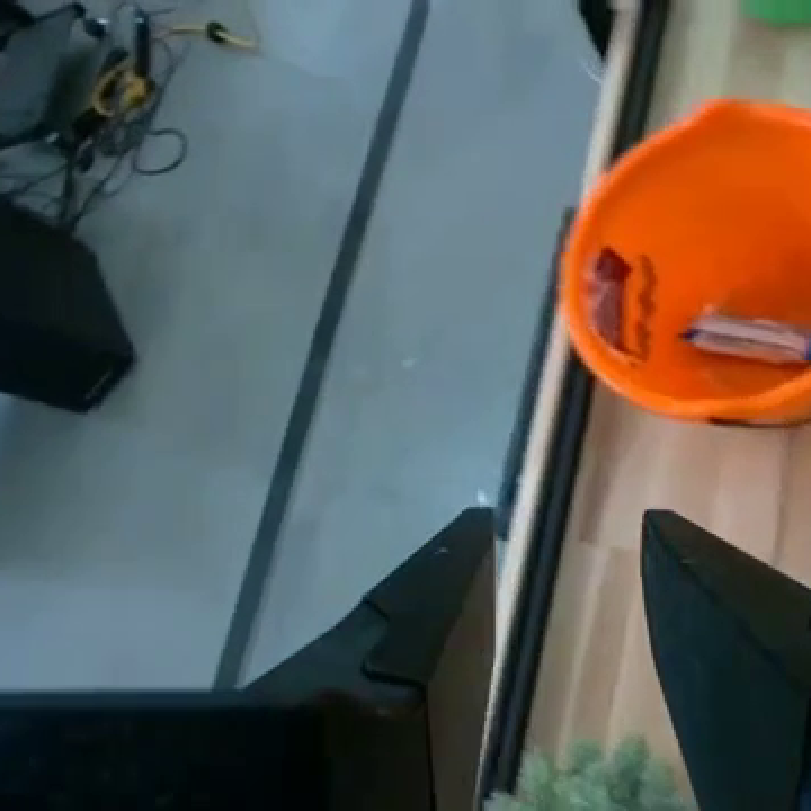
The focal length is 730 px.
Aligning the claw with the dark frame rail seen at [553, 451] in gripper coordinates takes 2.2 centimeters to the right and 14.4 centimeters down.
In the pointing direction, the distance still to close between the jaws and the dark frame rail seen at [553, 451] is 37.3 centimeters.
